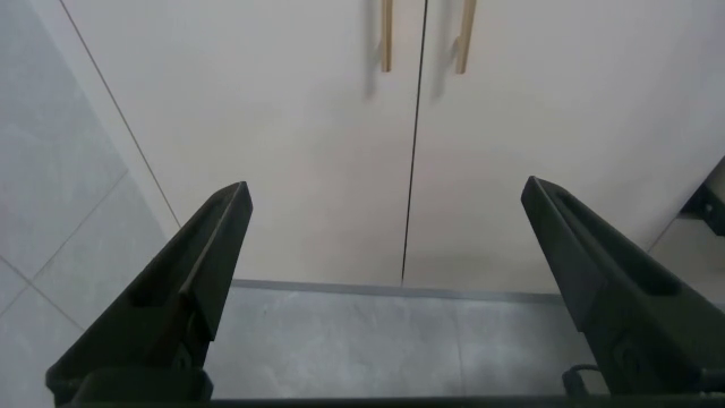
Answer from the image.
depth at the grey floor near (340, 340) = 82.5 cm
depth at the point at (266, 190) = 60.0 cm
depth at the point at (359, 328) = 84.4 cm
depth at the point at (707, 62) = 41.1 cm
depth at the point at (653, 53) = 40.7 cm
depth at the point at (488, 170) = 54.1 cm
